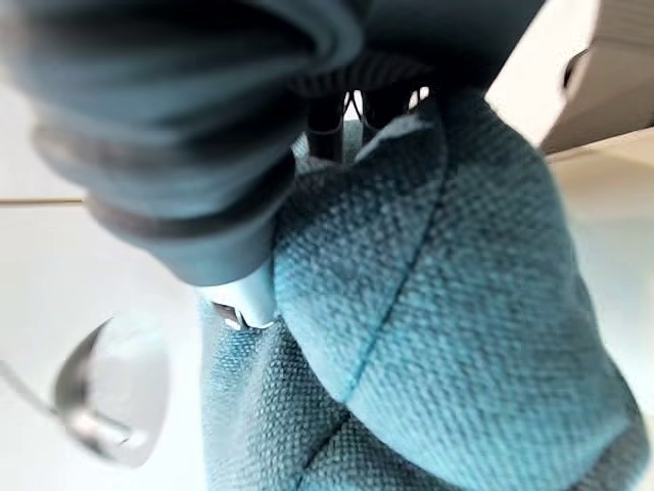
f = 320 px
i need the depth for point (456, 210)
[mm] 58
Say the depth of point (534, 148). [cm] 6.1
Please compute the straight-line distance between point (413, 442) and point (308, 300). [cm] 3.3
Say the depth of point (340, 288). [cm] 6.2
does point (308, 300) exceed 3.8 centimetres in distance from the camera yes
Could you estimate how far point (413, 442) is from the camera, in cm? 6.0
